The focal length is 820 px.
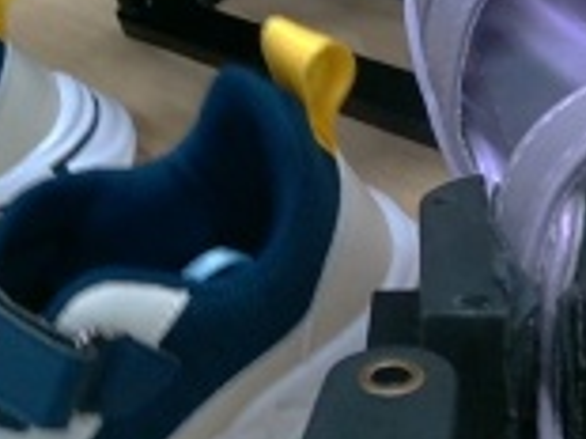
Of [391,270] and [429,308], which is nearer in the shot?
[429,308]

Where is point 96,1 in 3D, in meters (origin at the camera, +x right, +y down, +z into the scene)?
(-0.113, -0.129, 0.509)

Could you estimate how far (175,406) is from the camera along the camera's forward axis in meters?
0.217

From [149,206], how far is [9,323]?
0.067m

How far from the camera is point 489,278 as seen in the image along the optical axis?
3.31 inches

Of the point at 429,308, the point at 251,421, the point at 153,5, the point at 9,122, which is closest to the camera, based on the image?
the point at 429,308

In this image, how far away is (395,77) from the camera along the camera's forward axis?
362 millimetres

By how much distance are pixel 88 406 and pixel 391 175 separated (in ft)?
0.557

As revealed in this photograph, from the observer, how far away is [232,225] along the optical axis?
258mm

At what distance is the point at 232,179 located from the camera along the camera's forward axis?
0.247 metres

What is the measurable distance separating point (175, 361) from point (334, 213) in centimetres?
5.6

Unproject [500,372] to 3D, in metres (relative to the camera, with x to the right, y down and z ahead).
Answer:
(0.020, 0.015, 0.077)

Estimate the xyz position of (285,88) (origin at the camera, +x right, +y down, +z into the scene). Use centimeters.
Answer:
(-0.1, -3.5, 22.4)

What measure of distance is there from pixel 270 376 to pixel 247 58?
0.700 feet

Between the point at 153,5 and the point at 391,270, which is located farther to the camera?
the point at 153,5

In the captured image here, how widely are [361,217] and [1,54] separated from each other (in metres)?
0.170

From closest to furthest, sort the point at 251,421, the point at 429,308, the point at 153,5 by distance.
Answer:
1. the point at 429,308
2. the point at 251,421
3. the point at 153,5

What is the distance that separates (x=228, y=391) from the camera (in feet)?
0.741

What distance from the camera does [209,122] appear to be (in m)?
0.244

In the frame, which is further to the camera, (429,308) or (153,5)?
(153,5)

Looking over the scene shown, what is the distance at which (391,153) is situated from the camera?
347mm

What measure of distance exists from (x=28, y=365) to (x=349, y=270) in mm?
85

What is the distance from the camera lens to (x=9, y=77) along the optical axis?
33.3 cm
